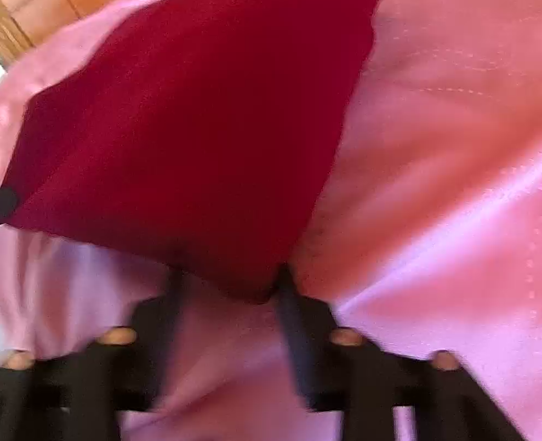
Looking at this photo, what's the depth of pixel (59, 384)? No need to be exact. That's 6 centimetres.
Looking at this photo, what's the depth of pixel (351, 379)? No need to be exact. That's 7 centimetres.
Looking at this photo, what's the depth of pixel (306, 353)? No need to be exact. That's 8 centimetres.
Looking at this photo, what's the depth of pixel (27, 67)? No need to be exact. That's 53 centimetres.
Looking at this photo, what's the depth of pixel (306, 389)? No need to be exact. That's 8 centimetres.
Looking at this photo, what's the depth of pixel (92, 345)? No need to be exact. That's 7 centimetres.
